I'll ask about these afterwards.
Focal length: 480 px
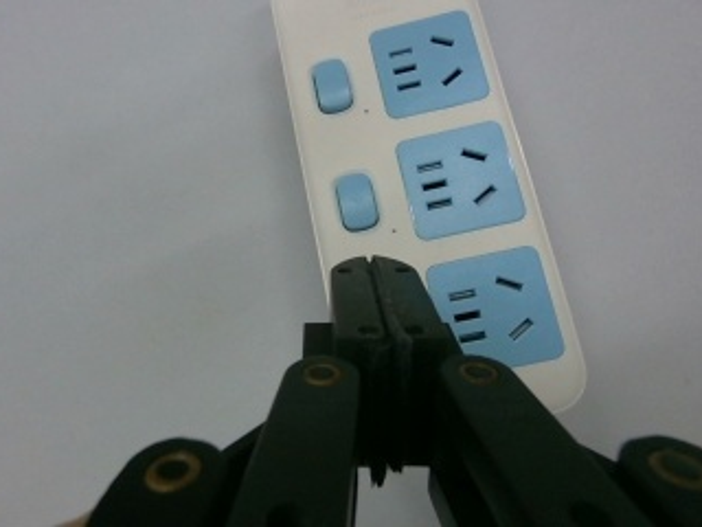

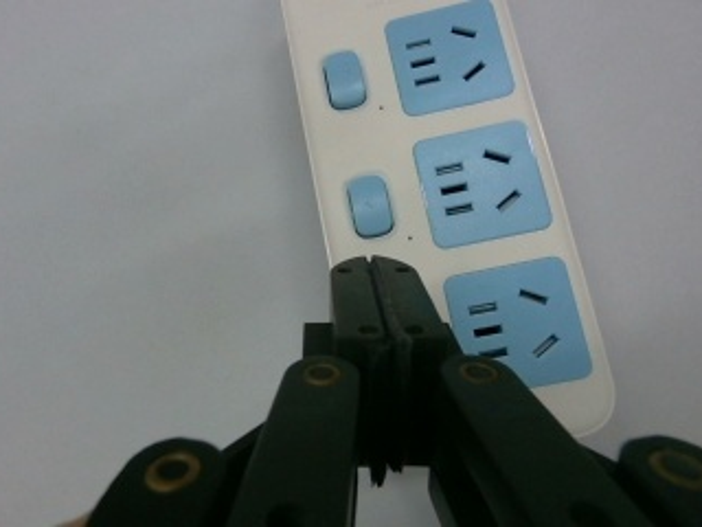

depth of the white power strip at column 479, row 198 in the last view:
141 millimetres
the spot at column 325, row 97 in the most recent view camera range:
151 millimetres
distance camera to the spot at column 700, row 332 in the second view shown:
158 millimetres
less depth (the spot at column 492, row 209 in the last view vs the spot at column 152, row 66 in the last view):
the spot at column 492, row 209 in the last view
